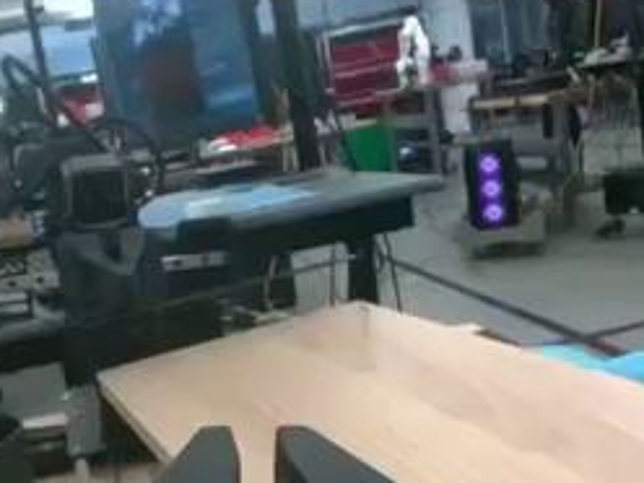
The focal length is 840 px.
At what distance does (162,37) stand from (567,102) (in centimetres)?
433.0

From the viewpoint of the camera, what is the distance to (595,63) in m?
4.96

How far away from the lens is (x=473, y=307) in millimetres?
4112

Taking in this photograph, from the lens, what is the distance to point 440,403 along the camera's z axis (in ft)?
1.33

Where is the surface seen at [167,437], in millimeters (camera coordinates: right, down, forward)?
(-77, 97, 408)

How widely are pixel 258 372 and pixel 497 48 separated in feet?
17.54

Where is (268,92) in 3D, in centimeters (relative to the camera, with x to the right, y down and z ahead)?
(-6.7, -17.6, 102.5)

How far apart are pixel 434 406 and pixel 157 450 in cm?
13.5

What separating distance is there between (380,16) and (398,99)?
1.703ft

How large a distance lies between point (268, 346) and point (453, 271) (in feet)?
14.27

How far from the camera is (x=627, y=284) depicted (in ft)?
13.54

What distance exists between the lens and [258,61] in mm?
1014

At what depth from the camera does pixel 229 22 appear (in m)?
1.05

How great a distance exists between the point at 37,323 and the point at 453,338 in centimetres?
30.8

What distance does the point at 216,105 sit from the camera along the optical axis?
1136mm

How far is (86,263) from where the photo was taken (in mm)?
573

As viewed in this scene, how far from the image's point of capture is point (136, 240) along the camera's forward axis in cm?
58.4

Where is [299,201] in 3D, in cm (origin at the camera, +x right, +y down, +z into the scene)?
(-3.5, -5.4, 118.9)
